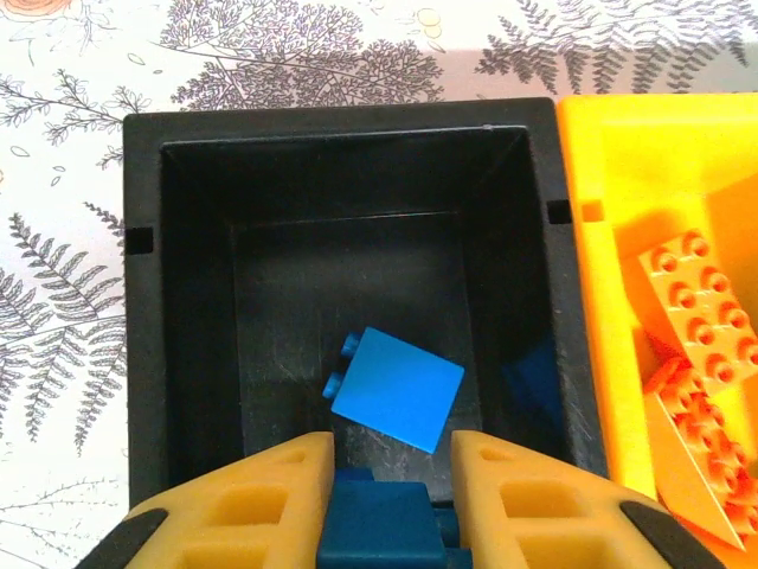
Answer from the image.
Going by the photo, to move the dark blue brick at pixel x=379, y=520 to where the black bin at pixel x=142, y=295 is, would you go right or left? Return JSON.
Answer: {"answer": "left"}
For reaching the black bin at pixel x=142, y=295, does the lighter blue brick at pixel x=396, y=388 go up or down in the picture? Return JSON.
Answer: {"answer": "up"}
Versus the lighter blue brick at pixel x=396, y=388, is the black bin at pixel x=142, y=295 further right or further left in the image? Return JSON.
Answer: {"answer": "left"}
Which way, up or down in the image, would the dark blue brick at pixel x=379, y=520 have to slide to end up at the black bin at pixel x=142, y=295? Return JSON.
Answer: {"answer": "up"}
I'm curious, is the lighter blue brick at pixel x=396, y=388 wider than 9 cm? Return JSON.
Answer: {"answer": false}
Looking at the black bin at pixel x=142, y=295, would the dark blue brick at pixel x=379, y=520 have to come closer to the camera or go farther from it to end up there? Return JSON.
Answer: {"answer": "farther"}
